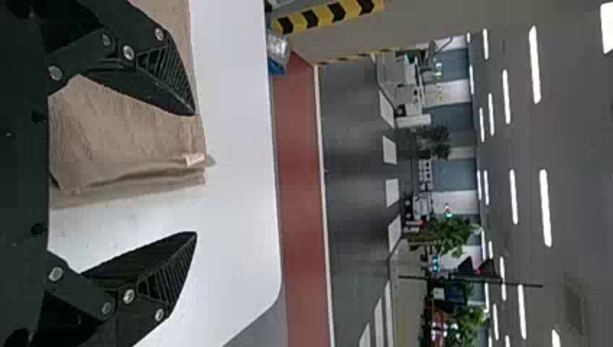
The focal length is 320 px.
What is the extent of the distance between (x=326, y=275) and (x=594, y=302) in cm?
336.8

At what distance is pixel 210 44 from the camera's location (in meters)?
0.388

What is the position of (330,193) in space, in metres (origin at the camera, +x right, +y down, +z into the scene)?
(0.210, 0.229, 3.460)

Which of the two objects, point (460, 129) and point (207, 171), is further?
point (460, 129)

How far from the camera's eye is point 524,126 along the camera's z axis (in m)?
6.295

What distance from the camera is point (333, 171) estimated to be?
356.4 centimetres

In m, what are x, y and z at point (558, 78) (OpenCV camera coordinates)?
(3.513, -1.326, 4.413)

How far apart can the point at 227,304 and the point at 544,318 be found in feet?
23.660

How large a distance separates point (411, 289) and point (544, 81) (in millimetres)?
5775

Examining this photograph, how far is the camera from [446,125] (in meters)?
13.004

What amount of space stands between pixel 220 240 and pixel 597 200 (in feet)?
15.151

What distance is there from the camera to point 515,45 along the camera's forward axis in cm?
652.9

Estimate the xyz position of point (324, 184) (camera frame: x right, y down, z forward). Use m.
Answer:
(0.138, 0.126, 3.257)

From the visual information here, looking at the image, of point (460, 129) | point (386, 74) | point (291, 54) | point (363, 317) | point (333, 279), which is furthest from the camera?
point (460, 129)

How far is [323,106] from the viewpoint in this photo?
11.099ft

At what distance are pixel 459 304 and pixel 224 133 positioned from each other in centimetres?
1293.9

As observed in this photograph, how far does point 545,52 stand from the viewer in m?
4.851

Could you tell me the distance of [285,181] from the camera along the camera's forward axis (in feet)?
8.241

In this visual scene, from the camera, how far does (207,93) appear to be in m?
0.379

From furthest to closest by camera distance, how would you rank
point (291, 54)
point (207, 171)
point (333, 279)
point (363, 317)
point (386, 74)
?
point (386, 74) → point (363, 317) → point (333, 279) → point (291, 54) → point (207, 171)

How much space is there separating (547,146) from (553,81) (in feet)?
3.449

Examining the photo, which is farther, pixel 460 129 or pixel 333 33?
pixel 460 129

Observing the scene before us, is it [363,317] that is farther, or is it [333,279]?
[363,317]
